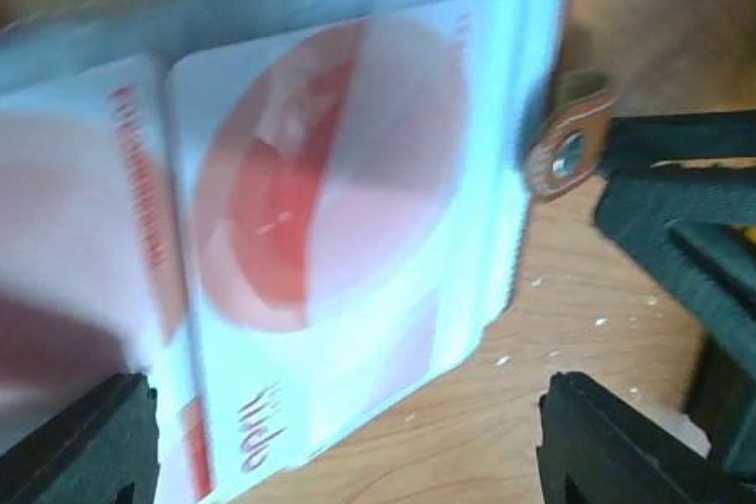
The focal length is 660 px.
Query: Give the distance from the end effector fingertips to the red-and-white card located at (324, 188). Answer in mm. Digits only.
Result: 33
